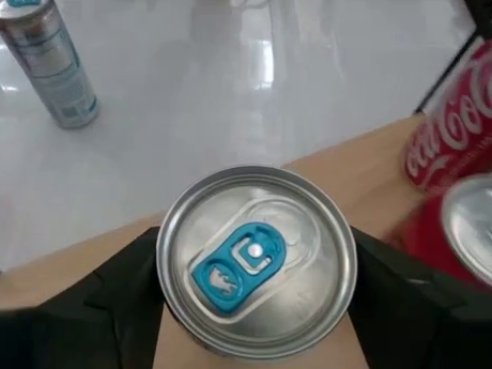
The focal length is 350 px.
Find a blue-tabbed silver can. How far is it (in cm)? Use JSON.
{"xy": [26, 19], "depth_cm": 27.2}
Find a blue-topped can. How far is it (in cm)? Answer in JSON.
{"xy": [257, 245], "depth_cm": 8.9}
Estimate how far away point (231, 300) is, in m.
0.084
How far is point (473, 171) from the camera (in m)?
0.241
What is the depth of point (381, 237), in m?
0.266
